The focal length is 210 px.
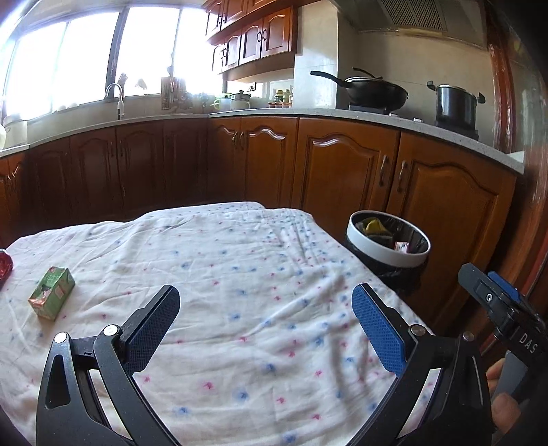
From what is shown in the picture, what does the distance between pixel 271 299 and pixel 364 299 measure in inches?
7.00

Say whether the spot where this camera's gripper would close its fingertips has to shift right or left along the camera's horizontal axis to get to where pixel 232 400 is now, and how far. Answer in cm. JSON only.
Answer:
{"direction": "left", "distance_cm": 2.7}

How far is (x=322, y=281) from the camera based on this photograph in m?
0.29

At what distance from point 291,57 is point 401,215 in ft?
4.11

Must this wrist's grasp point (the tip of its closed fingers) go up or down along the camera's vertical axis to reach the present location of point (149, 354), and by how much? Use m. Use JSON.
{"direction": "down", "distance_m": 0.021}

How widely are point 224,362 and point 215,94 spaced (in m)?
2.19

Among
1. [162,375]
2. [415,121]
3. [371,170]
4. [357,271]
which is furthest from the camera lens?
[371,170]

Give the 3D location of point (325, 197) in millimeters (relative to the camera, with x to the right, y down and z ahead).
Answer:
(257, -115, 846)

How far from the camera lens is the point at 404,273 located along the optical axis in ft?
1.03

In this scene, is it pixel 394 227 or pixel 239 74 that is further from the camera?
pixel 239 74

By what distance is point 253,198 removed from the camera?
48.77 inches

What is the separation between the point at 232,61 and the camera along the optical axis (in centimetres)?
144.6

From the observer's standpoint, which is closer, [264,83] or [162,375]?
[162,375]

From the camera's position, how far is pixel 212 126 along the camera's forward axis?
141.2 centimetres

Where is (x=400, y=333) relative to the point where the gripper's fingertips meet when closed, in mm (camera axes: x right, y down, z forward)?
(54, 7, -69)

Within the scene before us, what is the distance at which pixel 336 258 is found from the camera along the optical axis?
1.107ft

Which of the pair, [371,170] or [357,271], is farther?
[371,170]

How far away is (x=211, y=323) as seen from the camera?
0.21m

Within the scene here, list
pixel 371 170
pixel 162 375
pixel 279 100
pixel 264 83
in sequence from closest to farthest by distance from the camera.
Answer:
pixel 162 375
pixel 371 170
pixel 279 100
pixel 264 83

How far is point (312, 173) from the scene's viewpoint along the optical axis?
86.8 cm

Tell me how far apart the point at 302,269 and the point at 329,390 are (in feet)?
0.61

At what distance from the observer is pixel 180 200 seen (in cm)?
156.4

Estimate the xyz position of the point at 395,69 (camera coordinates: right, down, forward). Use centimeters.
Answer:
(77.1, -91.1, 79.5)

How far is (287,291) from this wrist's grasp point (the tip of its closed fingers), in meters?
0.15

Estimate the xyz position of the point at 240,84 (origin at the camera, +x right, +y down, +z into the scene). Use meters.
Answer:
(-0.248, -1.478, 1.869)

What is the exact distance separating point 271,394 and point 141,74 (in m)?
2.24

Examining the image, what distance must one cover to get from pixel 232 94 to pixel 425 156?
1.56 metres
